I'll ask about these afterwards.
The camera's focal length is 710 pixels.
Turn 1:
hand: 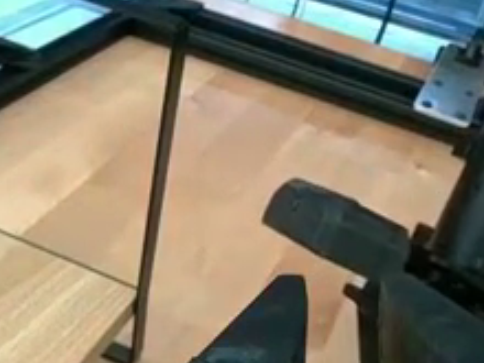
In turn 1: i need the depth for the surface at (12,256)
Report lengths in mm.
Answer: about 339 millimetres
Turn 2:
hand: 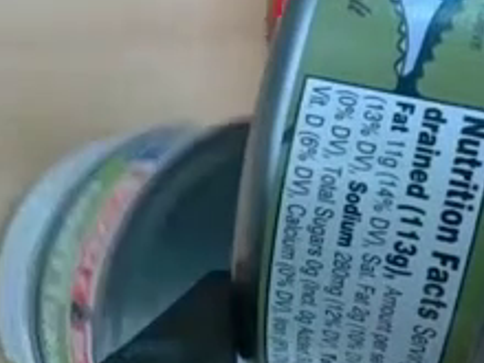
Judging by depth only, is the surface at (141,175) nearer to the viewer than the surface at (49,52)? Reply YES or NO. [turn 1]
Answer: YES
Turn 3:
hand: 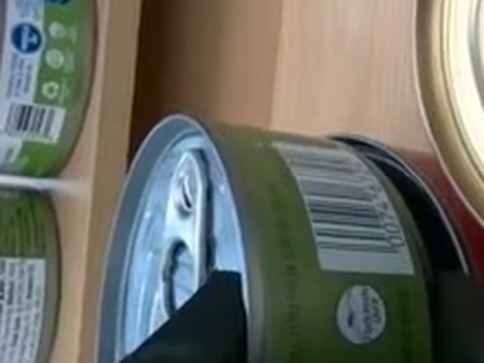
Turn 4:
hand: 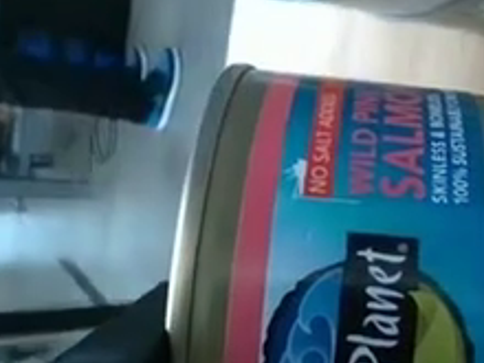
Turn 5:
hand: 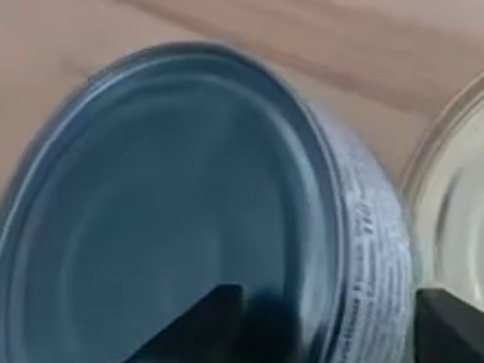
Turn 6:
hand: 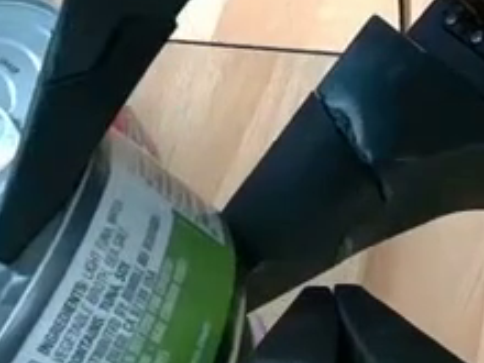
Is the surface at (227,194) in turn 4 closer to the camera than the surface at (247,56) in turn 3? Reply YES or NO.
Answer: YES
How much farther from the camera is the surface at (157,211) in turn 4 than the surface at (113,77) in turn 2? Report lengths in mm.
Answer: 2315 millimetres
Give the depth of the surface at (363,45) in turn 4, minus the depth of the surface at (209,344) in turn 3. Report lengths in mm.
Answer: 135 millimetres
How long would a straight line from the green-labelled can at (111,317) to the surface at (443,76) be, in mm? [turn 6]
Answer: about 66 millimetres
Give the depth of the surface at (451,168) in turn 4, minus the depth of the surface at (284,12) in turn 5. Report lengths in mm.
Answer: -122 millimetres
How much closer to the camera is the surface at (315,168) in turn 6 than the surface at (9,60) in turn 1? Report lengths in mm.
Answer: 427 millimetres
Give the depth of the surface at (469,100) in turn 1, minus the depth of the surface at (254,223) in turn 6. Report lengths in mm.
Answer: 510 millimetres
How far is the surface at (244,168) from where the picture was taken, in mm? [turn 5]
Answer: about 113 millimetres
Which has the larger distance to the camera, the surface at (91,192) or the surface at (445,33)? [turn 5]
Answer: the surface at (445,33)
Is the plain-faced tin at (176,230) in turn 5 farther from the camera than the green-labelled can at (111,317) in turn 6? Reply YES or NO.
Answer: YES
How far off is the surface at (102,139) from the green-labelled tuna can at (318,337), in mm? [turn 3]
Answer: about 158 millimetres
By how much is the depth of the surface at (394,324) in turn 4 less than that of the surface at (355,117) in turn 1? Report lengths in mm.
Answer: 537 millimetres
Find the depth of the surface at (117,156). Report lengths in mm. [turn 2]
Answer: about 159 millimetres
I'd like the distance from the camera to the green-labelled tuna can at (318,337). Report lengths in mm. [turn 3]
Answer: about 95 millimetres
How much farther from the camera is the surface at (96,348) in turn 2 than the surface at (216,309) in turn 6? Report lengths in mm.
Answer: 32 millimetres
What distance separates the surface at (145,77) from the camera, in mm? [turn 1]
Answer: about 619 millimetres
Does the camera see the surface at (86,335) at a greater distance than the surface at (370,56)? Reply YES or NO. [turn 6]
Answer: NO
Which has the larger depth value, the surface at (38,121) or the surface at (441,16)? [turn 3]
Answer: the surface at (38,121)
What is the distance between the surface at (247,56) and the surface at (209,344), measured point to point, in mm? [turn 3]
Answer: about 171 millimetres
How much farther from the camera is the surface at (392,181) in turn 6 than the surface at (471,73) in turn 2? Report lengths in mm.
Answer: 36 millimetres
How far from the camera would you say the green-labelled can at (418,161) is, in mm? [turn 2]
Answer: about 81 millimetres
